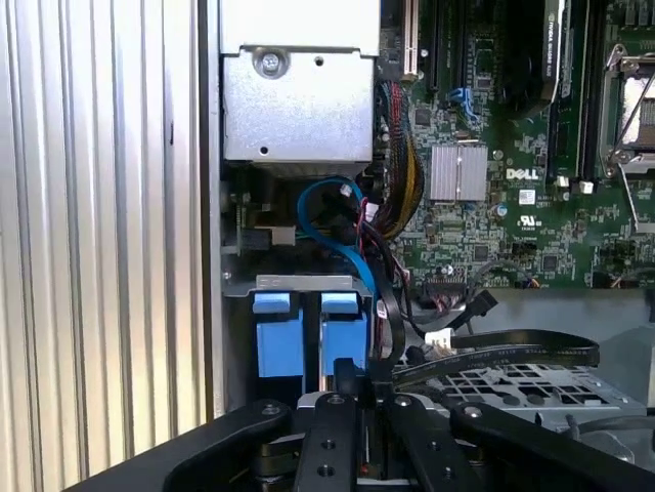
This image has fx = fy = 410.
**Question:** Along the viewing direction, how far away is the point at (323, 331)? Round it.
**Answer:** approximately 7 in

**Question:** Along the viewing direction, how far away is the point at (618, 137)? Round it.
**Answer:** approximately 12 in

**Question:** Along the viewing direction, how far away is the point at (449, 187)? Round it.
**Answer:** approximately 12 in

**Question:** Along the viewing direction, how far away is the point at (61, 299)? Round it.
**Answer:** approximately 13 in

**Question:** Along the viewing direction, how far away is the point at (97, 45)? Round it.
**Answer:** approximately 13 in

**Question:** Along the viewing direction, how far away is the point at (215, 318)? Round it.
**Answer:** approximately 7 in

